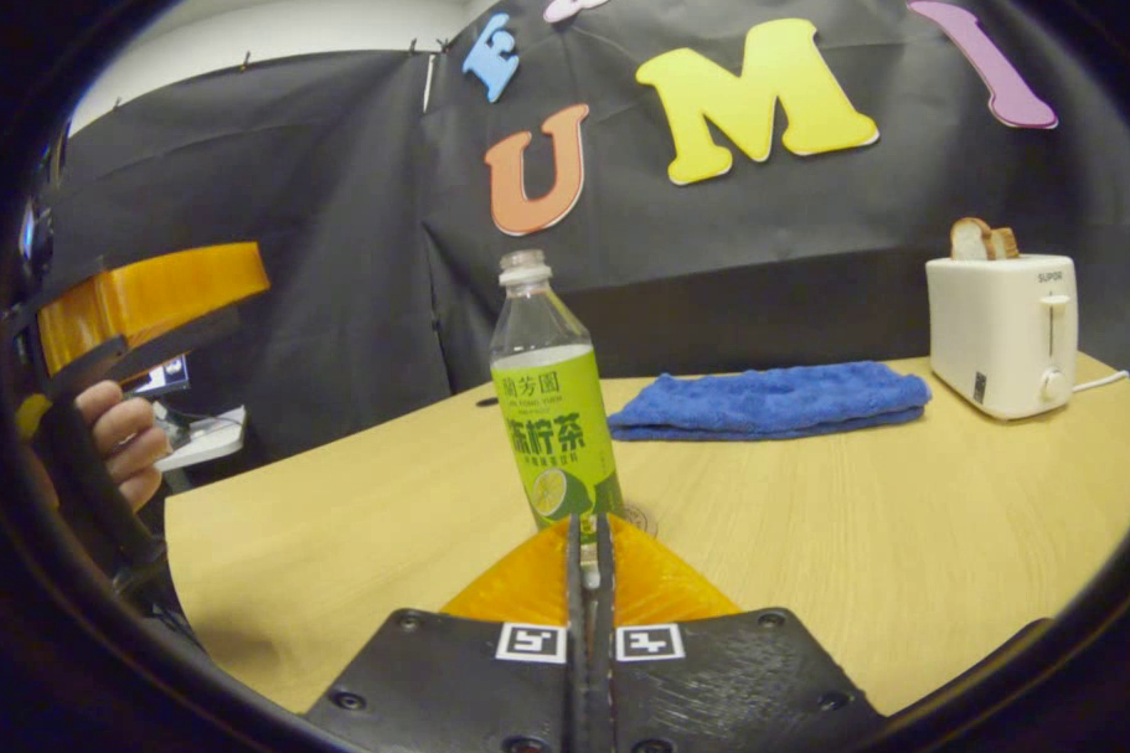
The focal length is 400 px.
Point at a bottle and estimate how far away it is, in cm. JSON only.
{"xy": [542, 350], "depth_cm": 18.6}
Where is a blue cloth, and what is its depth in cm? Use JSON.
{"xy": [784, 403], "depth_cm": 37.6}
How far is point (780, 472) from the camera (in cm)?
28.5
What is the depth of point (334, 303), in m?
0.928
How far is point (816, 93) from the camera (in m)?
0.405
